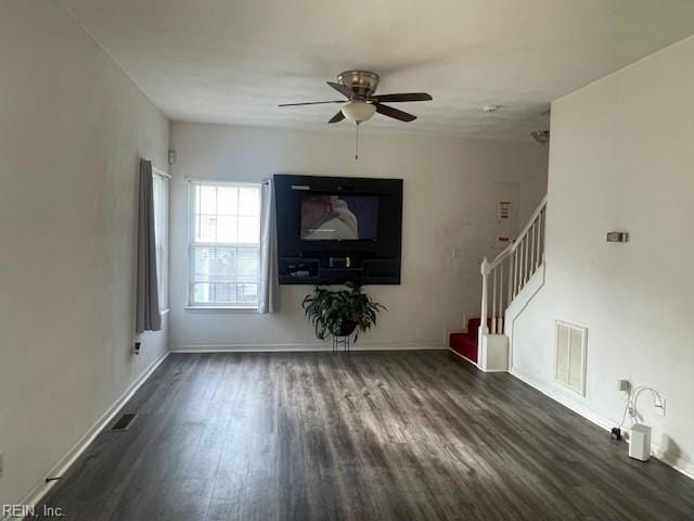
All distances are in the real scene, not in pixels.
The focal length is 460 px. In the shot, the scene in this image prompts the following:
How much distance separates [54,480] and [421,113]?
4374 mm

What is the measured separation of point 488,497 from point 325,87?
334cm

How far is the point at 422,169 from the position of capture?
6129mm

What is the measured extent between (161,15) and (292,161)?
121 inches

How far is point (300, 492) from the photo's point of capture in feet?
8.49

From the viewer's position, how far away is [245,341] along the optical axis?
230 inches

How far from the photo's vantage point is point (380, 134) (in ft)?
19.6

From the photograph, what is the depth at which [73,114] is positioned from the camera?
2824 mm

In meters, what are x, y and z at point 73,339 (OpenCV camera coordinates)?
(-1.72, 0.49, 2.92)

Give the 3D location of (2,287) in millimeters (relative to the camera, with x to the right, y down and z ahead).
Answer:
(-1577, 122, 2129)

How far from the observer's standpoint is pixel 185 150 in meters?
5.62

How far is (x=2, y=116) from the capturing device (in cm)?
209

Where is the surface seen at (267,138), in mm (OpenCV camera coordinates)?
(-988, -1512, 5758)

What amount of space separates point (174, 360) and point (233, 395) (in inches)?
58.1

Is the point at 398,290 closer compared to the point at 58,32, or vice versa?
the point at 58,32

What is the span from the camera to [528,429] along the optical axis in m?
3.58

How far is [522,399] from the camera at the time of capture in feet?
13.9

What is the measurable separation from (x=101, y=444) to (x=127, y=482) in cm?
62

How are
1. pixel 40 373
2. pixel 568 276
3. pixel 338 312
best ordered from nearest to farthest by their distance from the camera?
pixel 40 373 < pixel 568 276 < pixel 338 312

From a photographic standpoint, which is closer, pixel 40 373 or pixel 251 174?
pixel 40 373

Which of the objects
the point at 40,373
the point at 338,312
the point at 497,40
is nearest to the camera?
the point at 40,373

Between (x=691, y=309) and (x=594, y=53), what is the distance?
6.04 ft
